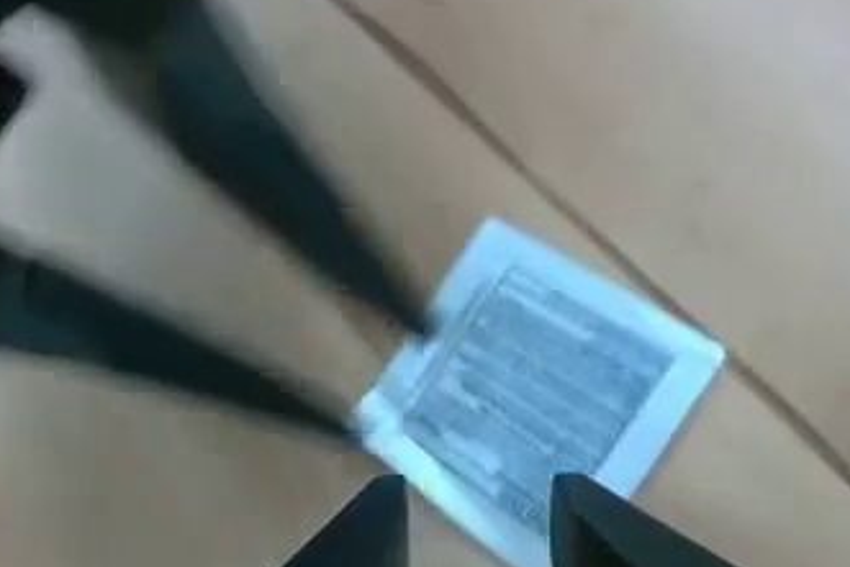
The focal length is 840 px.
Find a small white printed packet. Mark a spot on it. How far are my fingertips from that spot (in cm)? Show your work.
Where the fingertips would meet: at (500, 523), depth: about 10.9 cm
Small white printed packet: at (545, 396), depth: about 14.5 cm
Ahead = object depth - fingertip depth = 14.5 - 10.9 = 3.6 cm
Right of the fingertips: about 1.1 cm
Down from the fingertips: about -1.6 cm
Total distance = sqrt(ahead^2 + right^2 + down^2) = sqrt(3.6^2 + 1.1^2 + (-1.6)^2) = 4.1 cm
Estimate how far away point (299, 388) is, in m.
0.116
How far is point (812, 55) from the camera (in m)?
0.142
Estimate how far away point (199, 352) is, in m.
0.110
